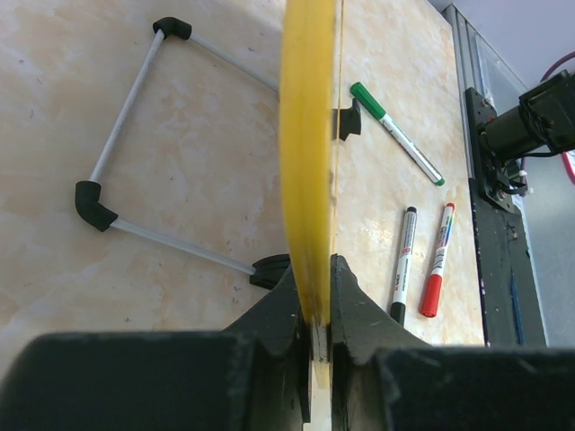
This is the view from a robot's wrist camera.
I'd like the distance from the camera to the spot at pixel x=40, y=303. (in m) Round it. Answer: 0.17
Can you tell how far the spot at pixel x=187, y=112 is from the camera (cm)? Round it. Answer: 26
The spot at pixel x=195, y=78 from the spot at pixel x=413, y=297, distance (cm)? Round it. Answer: 24
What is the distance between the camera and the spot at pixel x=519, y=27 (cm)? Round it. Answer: 68
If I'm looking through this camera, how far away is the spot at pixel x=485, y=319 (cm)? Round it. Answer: 37
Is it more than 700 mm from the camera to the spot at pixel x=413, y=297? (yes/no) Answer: No.
